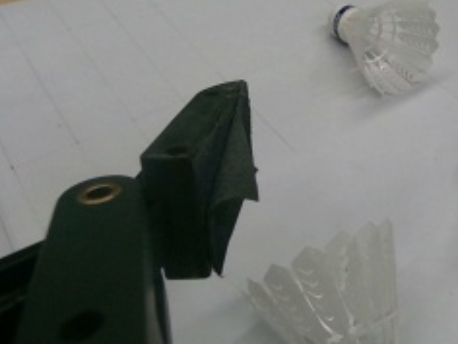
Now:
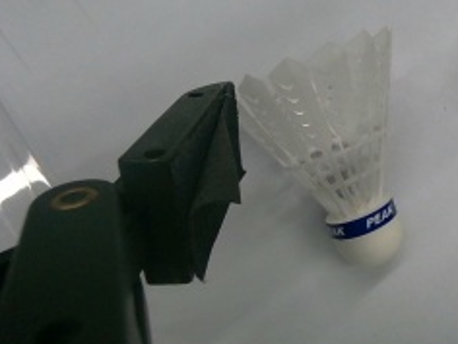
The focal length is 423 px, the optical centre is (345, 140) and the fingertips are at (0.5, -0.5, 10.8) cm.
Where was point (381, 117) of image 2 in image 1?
[391, 301]
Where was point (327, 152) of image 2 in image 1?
[345, 338]
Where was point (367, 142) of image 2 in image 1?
[381, 328]
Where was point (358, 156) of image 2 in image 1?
[373, 342]
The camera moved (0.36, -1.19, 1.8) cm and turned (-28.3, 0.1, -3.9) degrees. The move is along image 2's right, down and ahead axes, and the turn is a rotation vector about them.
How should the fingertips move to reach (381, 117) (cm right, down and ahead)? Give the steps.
Same point in image 1: (391, 301)
Lens distortion: small
Corrected for the turn = (391, 301) rotated by (28.3, -0.1, 3.9) degrees = (384, 87)
Shift in y = 87 - 117 = -30 px
Pixels from centre = 87 - 140 = -53 px
Depth = (focal length · move down - pixels from centre · move ahead) / shift = (423 · (-1.19) - (-53) · 1.8) / (-30) = (-503.37 - (-95.4)) / (-30) = -407.97 / (-30) = 13.6 cm
Right of the camera = (x - centre x) · depth / focal length = (381 - 345) · 13.6 / 423 = 1.2 cm
Down from the camera = (y - centre y) · depth / focal length = (117 - 140) · 13.6 / 423 = -0.7 cm
Offset = (right, down, depth) - fingertips = (1.2, -0.7, 13.6) - (0.5, -0.5, 10.8) = (0.7, -0.2, 2.8) cm
If I closed now, would that point be between the fingertips? no
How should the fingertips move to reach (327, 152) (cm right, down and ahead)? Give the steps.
Same point in image 1: (345, 338)
Lens distortion: small
Corrected for the turn = (345, 338) rotated by (28.3, -0.1, 3.9) degrees = (339, 116)
Shift in y = 116 - 152 = -36 px
Pixels from centre = 116 - 140 = -24 px
Depth = (focal length · move down - pixels from centre · move ahead) / shift = (423 · (-1.19) - (-24) · 1.8) / (-36) = (-503.37 - (-43.2)) / (-36) = -460.17 / (-36) = 12.8 cm
Right of the camera = (x - centre x) · depth / focal length = (327 - 345) · 12.8 / 423 = -0.5 cm
Down from the camera = (y - centre y) · depth / focal length = (152 - 140) · 12.8 / 423 = 0.4 cm
Offset = (right, down, depth) - fingertips = (-0.5, 0.4, 12.8) - (0.5, -0.5, 10.8) = (-1.0, 0.9, 2.0) cm
If I closed now, would that point be between the fingertips? no
